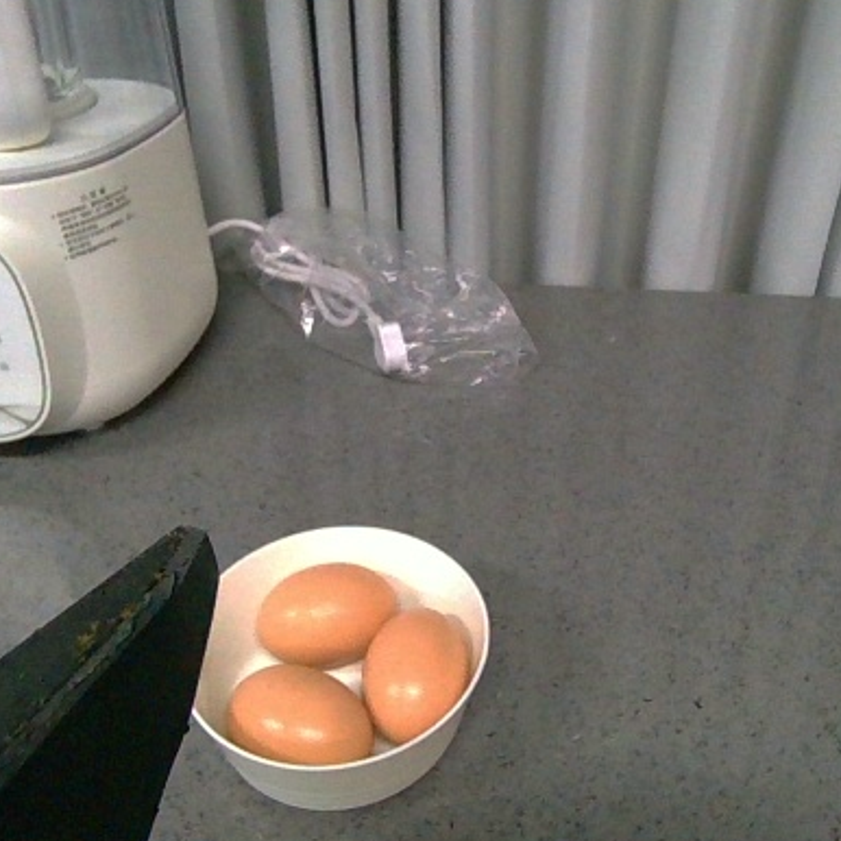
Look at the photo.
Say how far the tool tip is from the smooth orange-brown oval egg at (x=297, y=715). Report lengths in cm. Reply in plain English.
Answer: 24.4 centimeters, roughly.
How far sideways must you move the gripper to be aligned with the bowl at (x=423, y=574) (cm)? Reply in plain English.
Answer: Something like 3.3 centimeters left.
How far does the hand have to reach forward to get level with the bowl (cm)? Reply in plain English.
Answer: Something like 20.5 centimeters.
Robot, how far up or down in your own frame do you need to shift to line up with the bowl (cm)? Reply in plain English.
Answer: Move 20.0 centimeters down.
